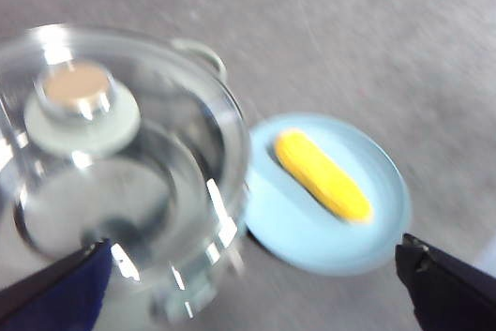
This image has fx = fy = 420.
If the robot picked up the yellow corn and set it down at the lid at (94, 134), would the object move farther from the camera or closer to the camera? closer
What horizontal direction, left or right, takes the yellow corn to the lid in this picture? left
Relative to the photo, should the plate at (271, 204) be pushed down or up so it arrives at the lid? up
